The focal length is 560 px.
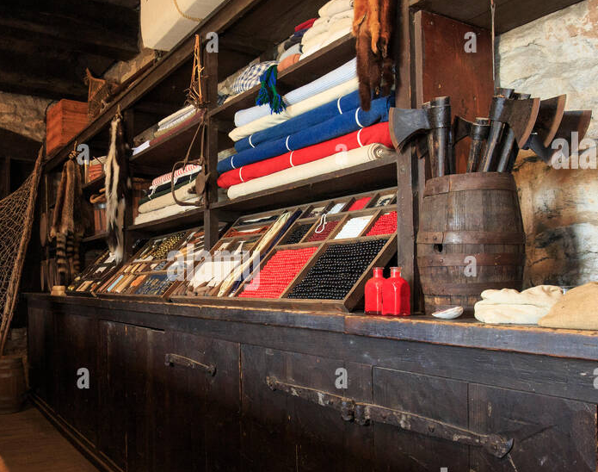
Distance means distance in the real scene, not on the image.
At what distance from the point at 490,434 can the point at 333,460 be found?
0.55 meters

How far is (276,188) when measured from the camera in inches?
97.9

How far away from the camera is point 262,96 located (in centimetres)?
263

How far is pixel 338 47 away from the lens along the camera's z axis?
2.23 m

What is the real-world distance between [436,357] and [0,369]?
15.9 ft

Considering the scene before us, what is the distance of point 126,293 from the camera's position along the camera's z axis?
3411mm

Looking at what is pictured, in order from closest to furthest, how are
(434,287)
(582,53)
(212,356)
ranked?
(434,287) → (582,53) → (212,356)

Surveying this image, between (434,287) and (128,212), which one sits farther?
(128,212)

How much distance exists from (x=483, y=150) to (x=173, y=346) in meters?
1.61

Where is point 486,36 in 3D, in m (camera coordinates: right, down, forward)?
(0.61, -0.65, 2.11)

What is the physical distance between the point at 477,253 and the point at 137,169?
3.29 meters

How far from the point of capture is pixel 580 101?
75.7 inches

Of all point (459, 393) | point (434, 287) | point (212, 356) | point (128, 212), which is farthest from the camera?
point (128, 212)

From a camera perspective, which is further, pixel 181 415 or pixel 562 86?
pixel 181 415

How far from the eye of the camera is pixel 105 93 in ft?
16.1

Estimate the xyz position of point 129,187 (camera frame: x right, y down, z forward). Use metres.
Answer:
(-1.26, -0.35, 4.09)

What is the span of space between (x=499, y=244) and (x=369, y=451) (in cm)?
66

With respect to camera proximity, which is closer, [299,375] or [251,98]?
[299,375]

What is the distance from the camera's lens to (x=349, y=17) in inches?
88.5

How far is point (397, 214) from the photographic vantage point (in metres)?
2.05

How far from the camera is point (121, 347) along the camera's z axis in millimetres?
3173

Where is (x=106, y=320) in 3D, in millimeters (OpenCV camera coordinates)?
(-1229, 539, 3407)

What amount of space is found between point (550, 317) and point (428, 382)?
0.34 metres
